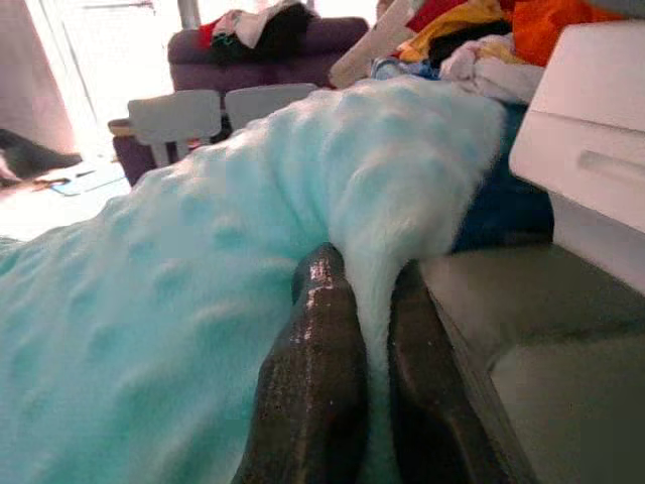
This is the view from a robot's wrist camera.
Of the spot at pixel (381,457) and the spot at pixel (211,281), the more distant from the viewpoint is the spot at pixel (211,281).
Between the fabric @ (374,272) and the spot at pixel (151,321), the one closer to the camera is the fabric @ (374,272).
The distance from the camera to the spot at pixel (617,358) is 422 millimeters.
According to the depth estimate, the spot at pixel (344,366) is 60 millimeters from the camera.
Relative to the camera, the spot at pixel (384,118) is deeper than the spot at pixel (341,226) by 23 millimeters.
